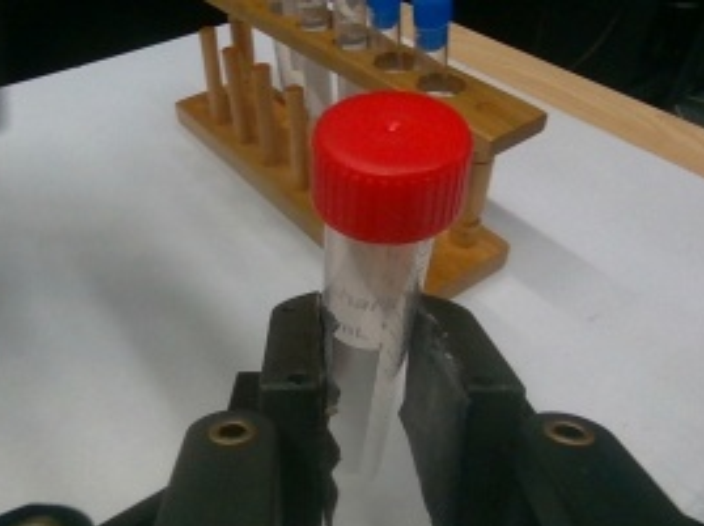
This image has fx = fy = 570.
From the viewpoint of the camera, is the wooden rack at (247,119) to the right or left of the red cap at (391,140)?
left

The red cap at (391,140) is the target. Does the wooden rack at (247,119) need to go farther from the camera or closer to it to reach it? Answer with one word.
closer

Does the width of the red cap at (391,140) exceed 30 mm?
no

